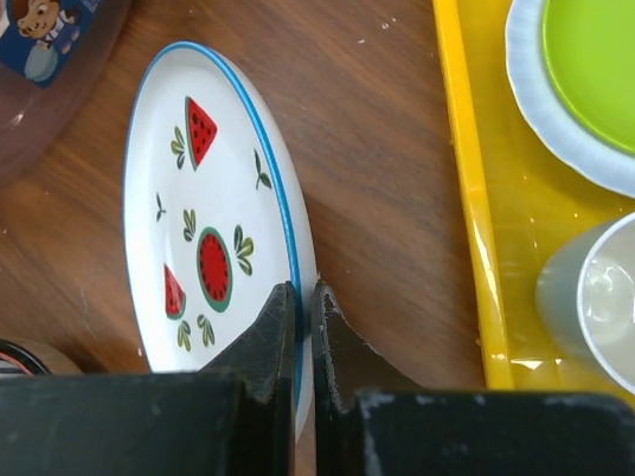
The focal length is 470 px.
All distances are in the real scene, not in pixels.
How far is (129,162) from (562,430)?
0.28 meters

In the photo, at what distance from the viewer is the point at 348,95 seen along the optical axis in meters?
0.32

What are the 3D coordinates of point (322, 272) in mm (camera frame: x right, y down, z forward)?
(3, 23, 314)

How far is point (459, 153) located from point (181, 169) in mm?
146

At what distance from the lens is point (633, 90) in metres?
0.26

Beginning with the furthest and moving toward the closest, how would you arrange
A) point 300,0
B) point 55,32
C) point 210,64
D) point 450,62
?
point 300,0, point 55,32, point 450,62, point 210,64

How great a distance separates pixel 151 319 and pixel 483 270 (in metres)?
0.20

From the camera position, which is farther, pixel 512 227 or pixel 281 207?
pixel 512 227

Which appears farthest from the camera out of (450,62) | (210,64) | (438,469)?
(450,62)

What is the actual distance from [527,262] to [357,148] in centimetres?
13.1

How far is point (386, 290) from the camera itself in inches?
12.00

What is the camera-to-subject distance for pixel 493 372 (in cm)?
23.0

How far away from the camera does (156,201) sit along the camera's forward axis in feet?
0.90

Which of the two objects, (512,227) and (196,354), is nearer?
(196,354)

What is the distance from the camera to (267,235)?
18.3cm

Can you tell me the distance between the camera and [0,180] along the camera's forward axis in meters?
0.36

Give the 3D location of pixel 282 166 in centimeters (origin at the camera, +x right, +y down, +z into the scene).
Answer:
(-1.1, -2.3, 15.0)

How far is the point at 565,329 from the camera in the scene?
0.685 ft

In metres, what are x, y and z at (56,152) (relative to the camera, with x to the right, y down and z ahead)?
(-0.206, -0.068, 0.360)

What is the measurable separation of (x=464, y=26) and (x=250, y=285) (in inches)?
9.18

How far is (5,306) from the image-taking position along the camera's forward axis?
35.5cm

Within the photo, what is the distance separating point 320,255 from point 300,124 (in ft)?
0.30

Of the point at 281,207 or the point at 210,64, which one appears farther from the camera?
the point at 210,64
